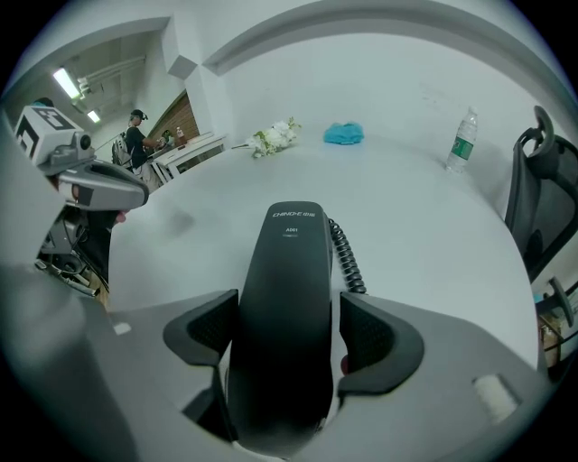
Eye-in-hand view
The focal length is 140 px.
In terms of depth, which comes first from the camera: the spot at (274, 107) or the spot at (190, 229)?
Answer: spot at (190, 229)
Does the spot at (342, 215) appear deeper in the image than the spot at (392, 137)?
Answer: No
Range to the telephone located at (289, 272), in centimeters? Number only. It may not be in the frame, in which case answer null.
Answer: 9.7
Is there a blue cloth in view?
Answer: Yes
